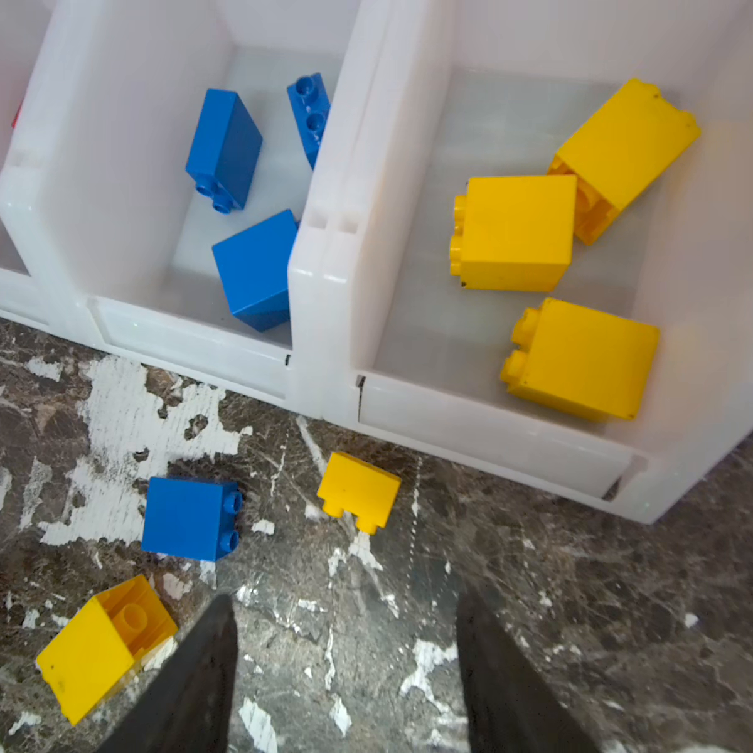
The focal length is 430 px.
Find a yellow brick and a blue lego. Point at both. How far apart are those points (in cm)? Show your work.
Yellow brick: pixel (637, 134), depth ~ 15.4 cm
Blue lego: pixel (228, 142), depth ~ 19.5 cm
Gap in the image plane ~ 16.1 cm
Depth gap = 19.5 - 15.4 = 4.1 cm
Total distance = sqrt(gap in the image plane**2 + depth gap**2) = sqrt(16.1**2 + 4.1**2) = 16.6 cm
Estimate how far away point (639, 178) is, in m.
0.153
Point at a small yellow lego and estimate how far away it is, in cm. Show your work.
Location: (123, 623)
Edges: (74, 616), (129, 672)
Span in the image = sqrt((129 - 74)**2 + (672 - 616)**2) = 78 px
Actual span ~ 3.3 cm
Distance = focal length * actual span / span in the image = 430 * 3.3 / 78 = 18.2 cm
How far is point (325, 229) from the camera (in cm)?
12.7
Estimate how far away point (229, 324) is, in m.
0.214
